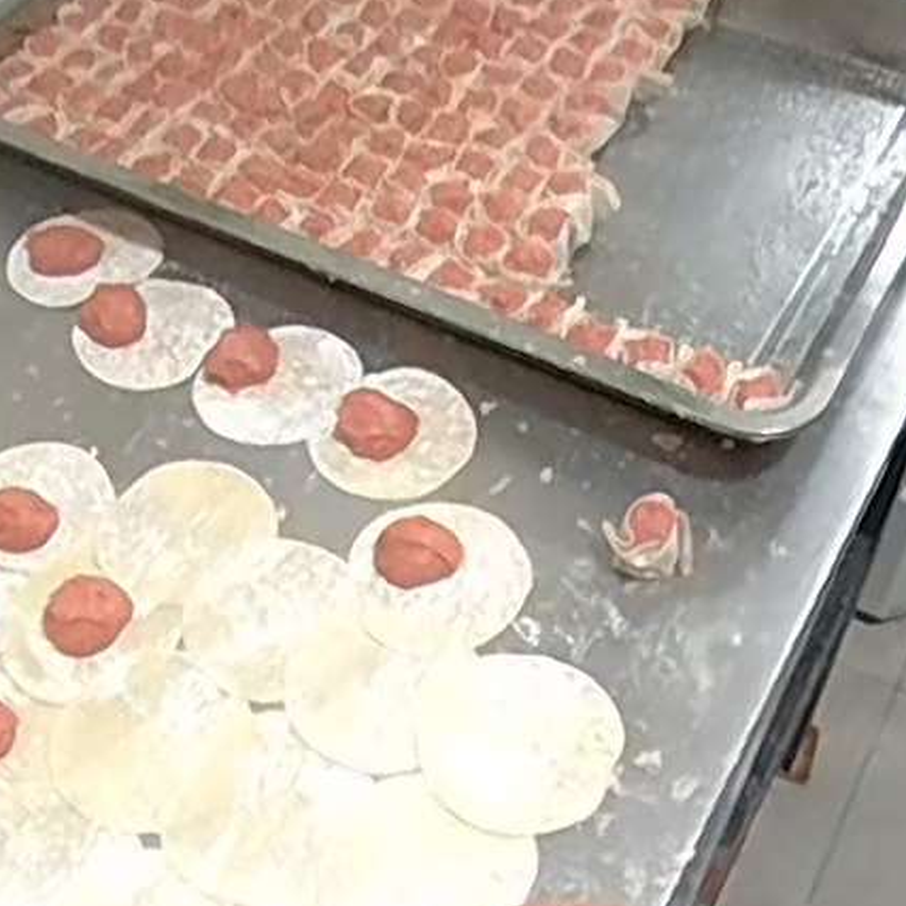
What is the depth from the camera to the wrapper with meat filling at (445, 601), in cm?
60.9
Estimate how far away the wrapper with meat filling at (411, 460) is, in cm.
66.1
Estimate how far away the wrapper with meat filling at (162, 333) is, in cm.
71.5
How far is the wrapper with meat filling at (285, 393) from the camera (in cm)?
68.7
